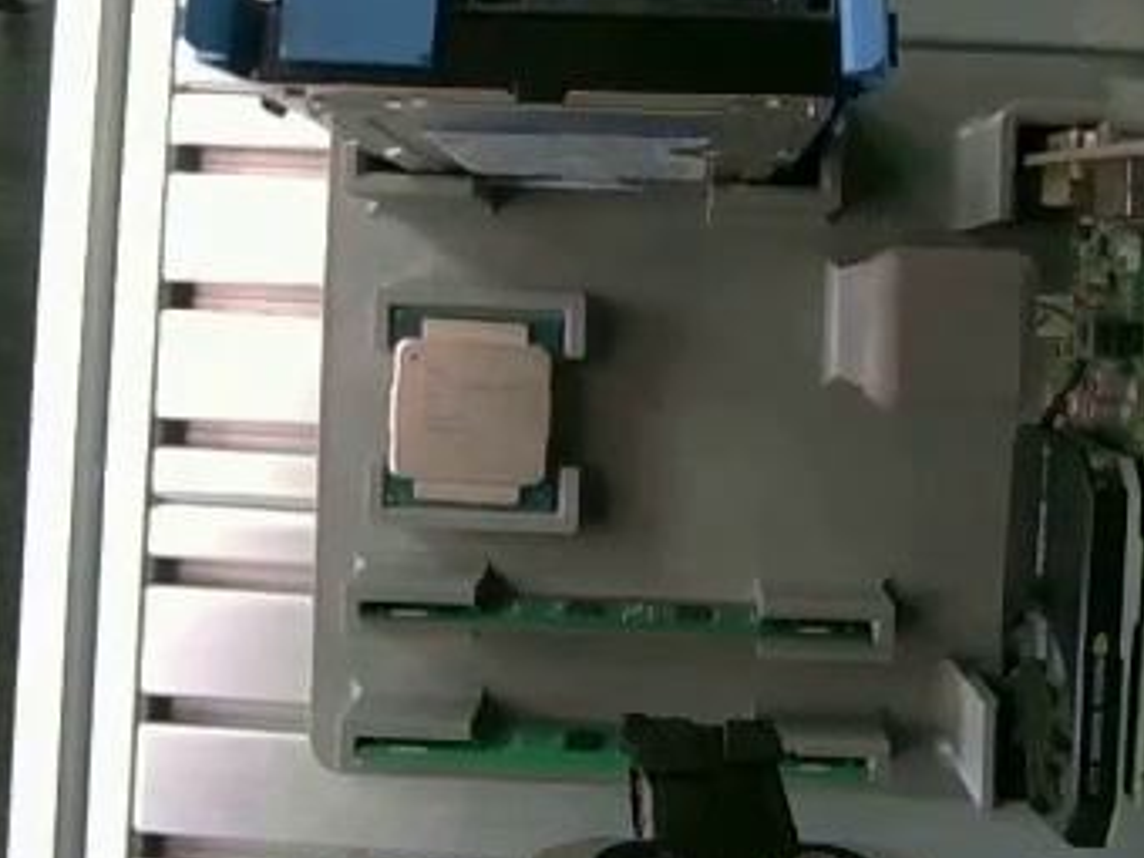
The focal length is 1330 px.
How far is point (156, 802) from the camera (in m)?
0.38
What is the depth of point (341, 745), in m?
0.35
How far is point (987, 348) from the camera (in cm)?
23.2
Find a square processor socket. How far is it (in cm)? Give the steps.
Location: (476, 381)
Edges: (466, 503), (475, 325)
Span in the image = sqrt((475 - 466)**2 + (503 - 325)**2) = 178 px
Actual span ~ 4.8 cm
Distance = focal length * actual span / span in the image = 1330 * 4.8 / 178 = 35.9 cm
